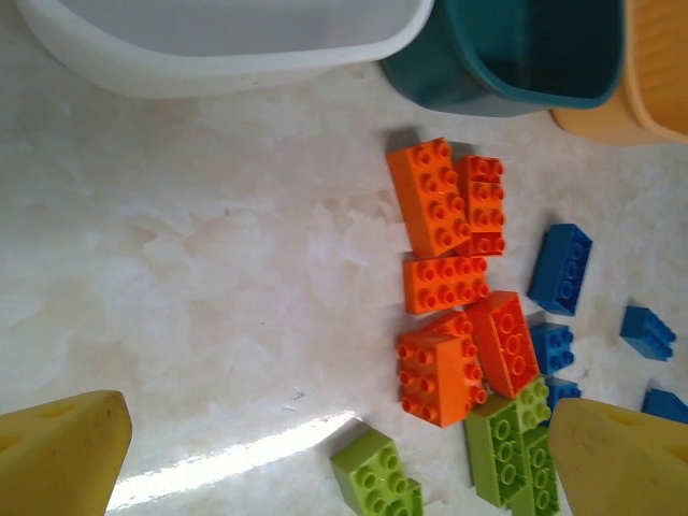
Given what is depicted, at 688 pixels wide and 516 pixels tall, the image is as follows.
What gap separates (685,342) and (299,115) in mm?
527

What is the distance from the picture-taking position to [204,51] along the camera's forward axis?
18.9 centimetres

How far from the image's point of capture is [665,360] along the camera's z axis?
0.413 metres

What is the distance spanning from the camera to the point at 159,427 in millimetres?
183

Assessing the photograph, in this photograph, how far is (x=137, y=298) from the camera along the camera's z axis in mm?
178

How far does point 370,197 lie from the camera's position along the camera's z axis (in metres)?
0.242

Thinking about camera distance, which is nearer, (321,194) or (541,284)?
(321,194)

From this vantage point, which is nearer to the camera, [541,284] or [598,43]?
[598,43]

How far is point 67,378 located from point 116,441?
95 millimetres

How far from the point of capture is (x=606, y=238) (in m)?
0.387

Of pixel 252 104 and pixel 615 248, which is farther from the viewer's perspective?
pixel 615 248

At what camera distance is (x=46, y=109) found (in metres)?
0.160

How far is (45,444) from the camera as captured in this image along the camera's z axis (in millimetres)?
69

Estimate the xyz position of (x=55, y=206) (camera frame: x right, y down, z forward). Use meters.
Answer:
(-0.109, -0.021, 0.162)

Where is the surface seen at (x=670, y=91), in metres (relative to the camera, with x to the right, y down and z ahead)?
(0.298, -0.152, 0.374)

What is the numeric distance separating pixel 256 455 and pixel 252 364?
4.5cm

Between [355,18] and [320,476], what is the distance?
23.8cm
